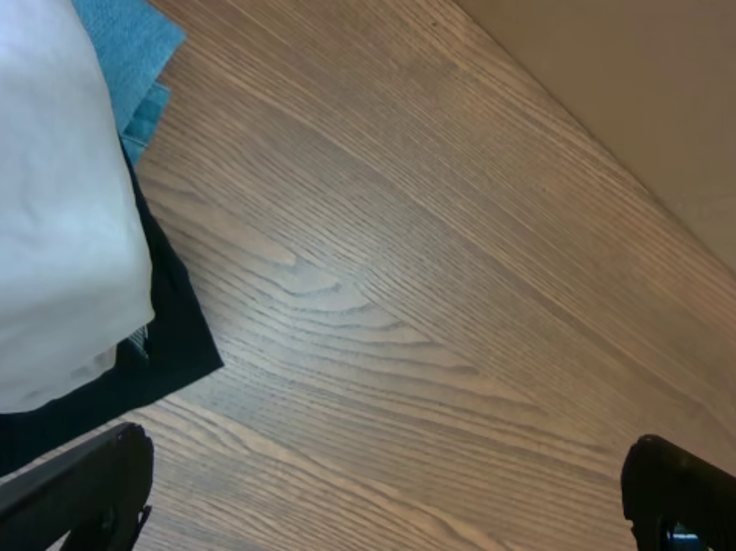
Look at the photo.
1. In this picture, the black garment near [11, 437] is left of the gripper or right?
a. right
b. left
b
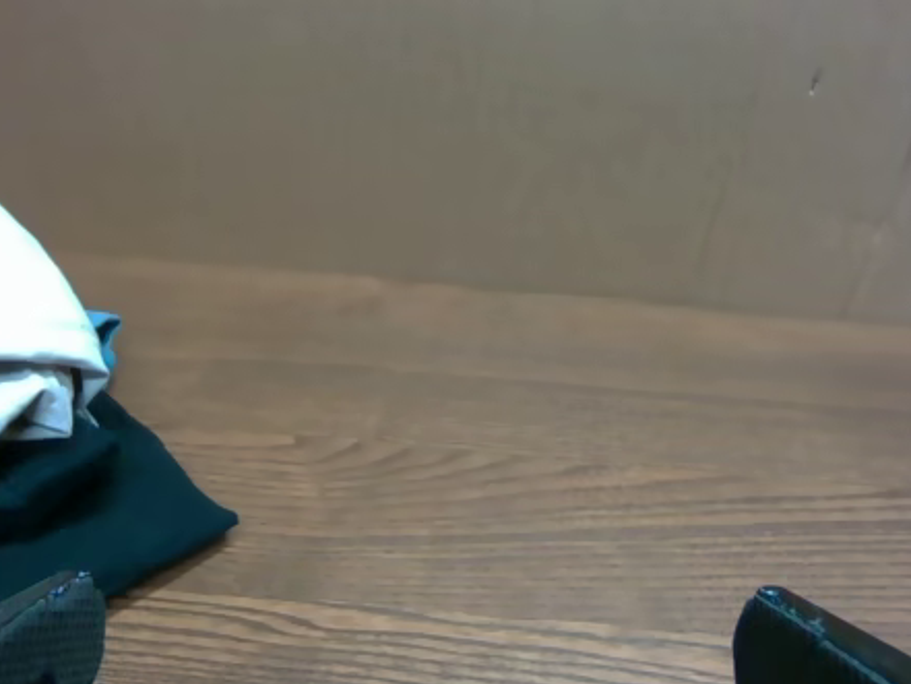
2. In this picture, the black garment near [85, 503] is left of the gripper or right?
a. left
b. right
a
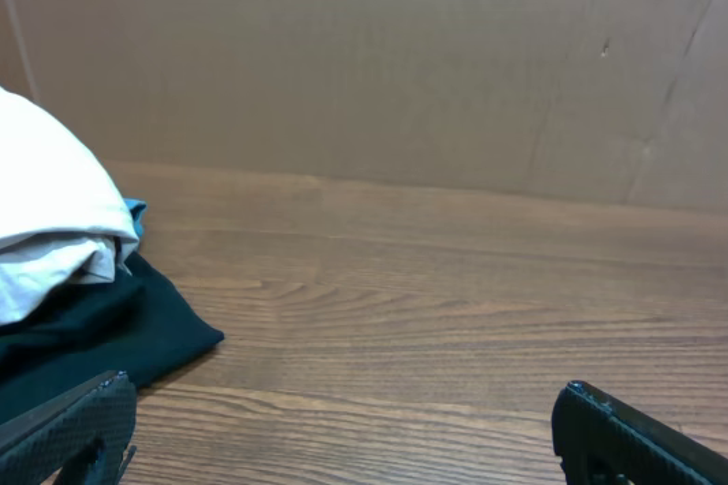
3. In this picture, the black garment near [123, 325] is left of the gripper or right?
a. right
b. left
b
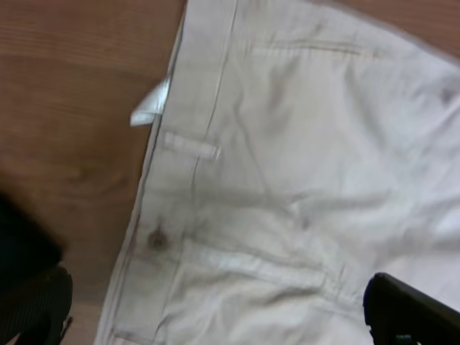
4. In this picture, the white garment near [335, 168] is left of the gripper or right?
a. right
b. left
a
